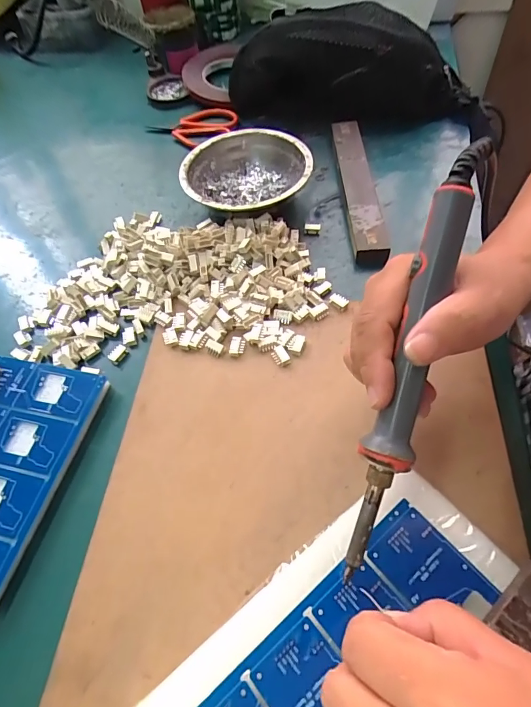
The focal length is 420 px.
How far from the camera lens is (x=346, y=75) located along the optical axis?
0.462m

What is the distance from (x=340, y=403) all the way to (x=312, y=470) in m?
0.054

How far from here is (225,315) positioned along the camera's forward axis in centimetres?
34.4

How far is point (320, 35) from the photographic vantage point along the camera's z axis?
0.419 meters

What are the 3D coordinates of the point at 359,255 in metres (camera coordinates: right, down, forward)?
(0.084, -0.088, 0.372)

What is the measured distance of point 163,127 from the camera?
504mm

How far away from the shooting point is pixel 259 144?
0.435 metres

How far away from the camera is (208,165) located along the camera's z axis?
0.433 metres

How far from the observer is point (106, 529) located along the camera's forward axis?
0.265 metres

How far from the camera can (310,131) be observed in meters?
0.489

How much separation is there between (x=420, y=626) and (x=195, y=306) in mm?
265

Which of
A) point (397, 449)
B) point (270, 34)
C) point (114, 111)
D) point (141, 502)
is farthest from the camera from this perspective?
point (114, 111)

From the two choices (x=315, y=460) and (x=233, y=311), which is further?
(x=233, y=311)

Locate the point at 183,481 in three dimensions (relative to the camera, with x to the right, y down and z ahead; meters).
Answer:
(-0.055, 0.087, 0.280)

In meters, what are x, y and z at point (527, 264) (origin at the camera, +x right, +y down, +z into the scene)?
(0.146, -0.050, 0.232)

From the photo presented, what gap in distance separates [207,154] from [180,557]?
1.226ft

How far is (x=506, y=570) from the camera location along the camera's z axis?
226 millimetres

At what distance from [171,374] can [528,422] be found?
0.268 metres

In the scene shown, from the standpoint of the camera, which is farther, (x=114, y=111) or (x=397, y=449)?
(x=114, y=111)

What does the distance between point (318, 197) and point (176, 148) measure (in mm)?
184

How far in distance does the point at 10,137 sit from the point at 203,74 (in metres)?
0.249

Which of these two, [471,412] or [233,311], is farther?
[233,311]

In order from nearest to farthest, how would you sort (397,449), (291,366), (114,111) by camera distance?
(397,449), (291,366), (114,111)
